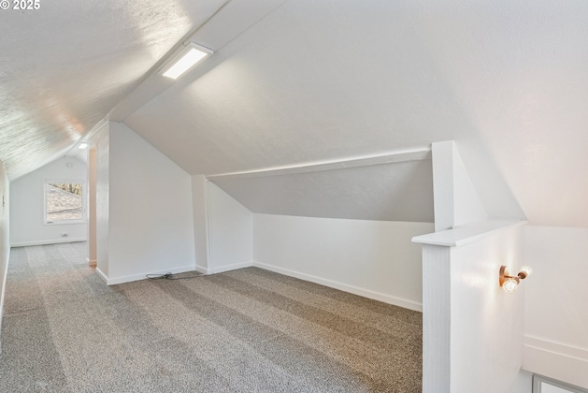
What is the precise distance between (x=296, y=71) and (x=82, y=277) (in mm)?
4432

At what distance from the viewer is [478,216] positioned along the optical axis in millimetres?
2276

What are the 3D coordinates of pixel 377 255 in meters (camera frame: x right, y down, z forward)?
(0.92, 0.65, 3.26)

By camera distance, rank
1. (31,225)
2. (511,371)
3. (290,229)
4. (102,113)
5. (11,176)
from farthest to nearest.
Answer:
(31,225), (11,176), (290,229), (102,113), (511,371)

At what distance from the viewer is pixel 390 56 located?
1.60 metres

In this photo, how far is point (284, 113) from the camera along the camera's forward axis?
234 centimetres

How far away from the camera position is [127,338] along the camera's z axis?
2465 mm

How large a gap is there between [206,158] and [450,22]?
311cm

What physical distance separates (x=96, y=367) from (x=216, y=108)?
2.18 meters

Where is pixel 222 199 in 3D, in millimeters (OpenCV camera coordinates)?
(-1098, 49, 4603)

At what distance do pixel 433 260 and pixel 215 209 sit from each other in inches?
144

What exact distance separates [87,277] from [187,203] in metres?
1.75

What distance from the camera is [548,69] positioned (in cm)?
136

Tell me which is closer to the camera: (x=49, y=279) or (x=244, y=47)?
(x=244, y=47)

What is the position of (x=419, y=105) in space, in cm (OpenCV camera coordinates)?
(76, -55, 179)

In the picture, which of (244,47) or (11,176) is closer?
(244,47)

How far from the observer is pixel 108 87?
2296 millimetres

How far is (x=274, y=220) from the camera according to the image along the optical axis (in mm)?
4514

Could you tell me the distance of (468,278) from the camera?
1.46 metres

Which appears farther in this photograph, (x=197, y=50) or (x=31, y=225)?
(x=31, y=225)

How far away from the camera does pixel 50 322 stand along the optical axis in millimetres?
2802

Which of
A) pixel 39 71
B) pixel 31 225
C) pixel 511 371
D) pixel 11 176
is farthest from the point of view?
pixel 31 225

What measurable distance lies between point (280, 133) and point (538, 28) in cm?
178
